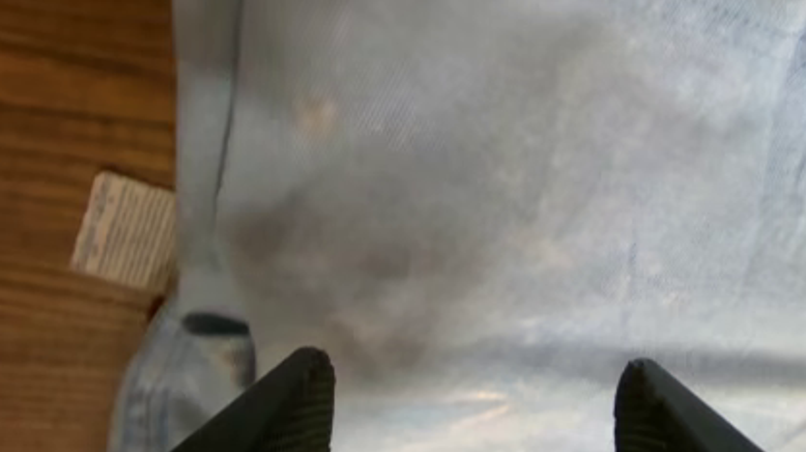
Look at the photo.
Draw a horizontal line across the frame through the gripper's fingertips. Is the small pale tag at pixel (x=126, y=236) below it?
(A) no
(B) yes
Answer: (A) no
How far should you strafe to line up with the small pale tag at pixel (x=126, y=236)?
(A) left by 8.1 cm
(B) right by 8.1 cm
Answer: (A) left by 8.1 cm
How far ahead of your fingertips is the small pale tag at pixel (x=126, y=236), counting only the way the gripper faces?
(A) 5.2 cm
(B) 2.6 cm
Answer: (A) 5.2 cm
